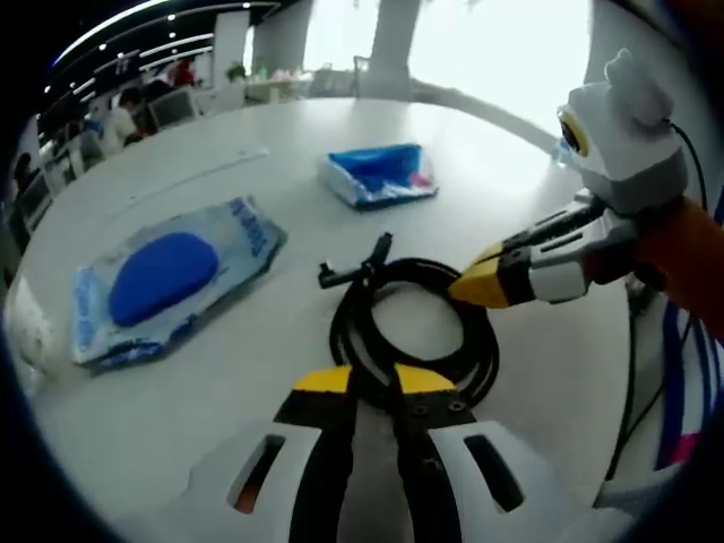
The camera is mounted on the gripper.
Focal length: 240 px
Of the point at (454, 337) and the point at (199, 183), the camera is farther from the point at (199, 183).
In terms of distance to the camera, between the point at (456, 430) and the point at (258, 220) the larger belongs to the point at (258, 220).
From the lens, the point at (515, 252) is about 0.125 metres away.
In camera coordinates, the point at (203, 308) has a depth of 0.127 metres.
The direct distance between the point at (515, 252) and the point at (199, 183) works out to 0.353 metres.
